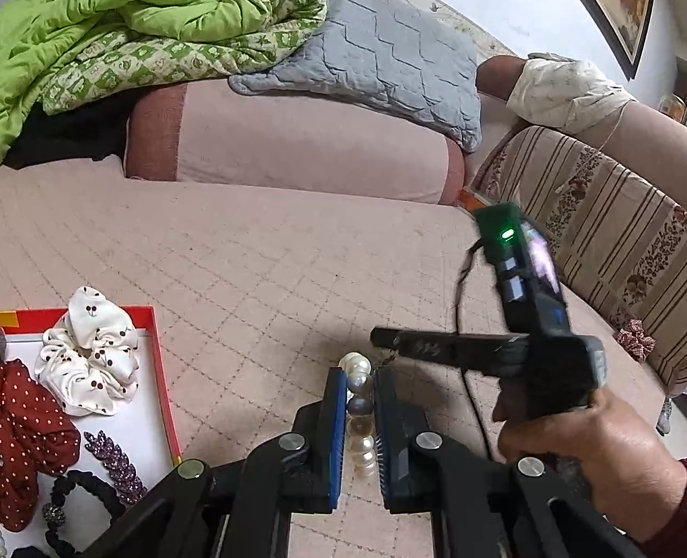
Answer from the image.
Find the depth of the surface at (286, 362). A rough figure will do.
Answer: It's about 26 centimetres away.
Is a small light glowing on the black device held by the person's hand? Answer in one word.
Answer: Yes
Now determine: the cherry-print white scrunchie at (90, 357) or the surface at (429, 509), which is farther from the camera?
Answer: The cherry-print white scrunchie at (90, 357) is the farther one.
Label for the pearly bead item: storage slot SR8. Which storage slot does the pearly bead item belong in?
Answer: The pearly bead item belongs in storage slot SR8.
I need to know which of the surface at (241, 389) and the long pink bolster at (299, 143) is farther from the camera.
Answer: The long pink bolster at (299, 143) is the farther one.
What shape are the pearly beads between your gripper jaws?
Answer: The pearly beads are round.
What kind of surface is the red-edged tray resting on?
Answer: It is resting on a pink quilted fabric cover over a wide padded seat.
Please determine how far apart the cherry-print white scrunchie at (90, 357) and the surface at (331, 325) are. A rough figure will do.
Answer: Approximately 22 centimetres.
